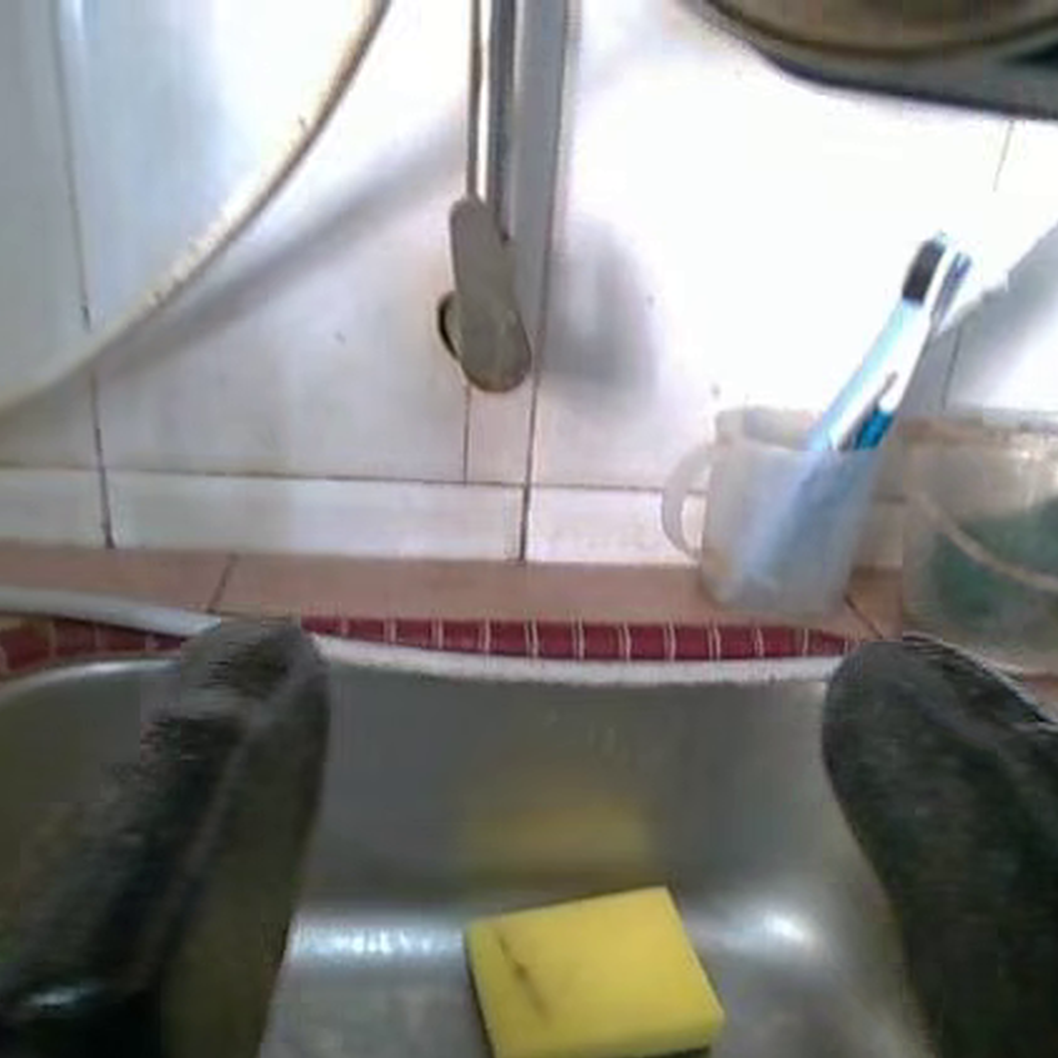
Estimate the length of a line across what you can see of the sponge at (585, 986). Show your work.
Physical size: about 9.6 cm
Opposite edges: (476, 1007), (703, 965)
Apparent size = sqrt((703 - 476)^2 + (1007 - 965)^2) = 231 px
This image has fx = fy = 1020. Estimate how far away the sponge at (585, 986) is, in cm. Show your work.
Distance = focal length * physical size / apparent size = 1020 * 9.6 / 231 = 42.4 cm
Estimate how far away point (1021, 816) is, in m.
0.071
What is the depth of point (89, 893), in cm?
6.1
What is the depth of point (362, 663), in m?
0.391
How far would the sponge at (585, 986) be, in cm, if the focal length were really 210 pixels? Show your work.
Distance = focal length * physical size / apparent size = 210 * 9.6 / 231 = 8.7 cm
